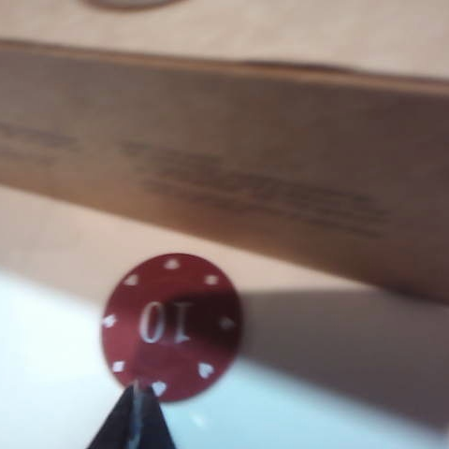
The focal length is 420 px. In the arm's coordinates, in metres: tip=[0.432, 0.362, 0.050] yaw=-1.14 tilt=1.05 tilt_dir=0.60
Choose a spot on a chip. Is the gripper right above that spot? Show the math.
Chip: pixel (171, 325)
Spot straight below the gripper: (155, 394)
Gap right in the picture ~ 0.003 m
Gap up in the picture ~ 0.017 m
Picture right, in the arm's axes = (cos(yaw), sin(yaw)) = (cos(-1.14), sin(-1.14)) = (0.418, -0.909)
Picture up, in the arm's axes = (-sin(yaw), cos(yaw)) = (0.909, 0.418)
Move = gap right * picture right + gap up * picture up = 0.003 * (0.418, -0.909) + 0.017 * (0.909, 0.418) = (0.017, 0.004) m
Goal = tip + move = (0.432, 0.362) + (0.017, 0.004) = (0.449, 0.366) m
Length of the move = sqrt(0.017**2 + 0.004**2) = 0.017 m
Lined up (within 0.02 m)? 0.017 < 0.02, so yes
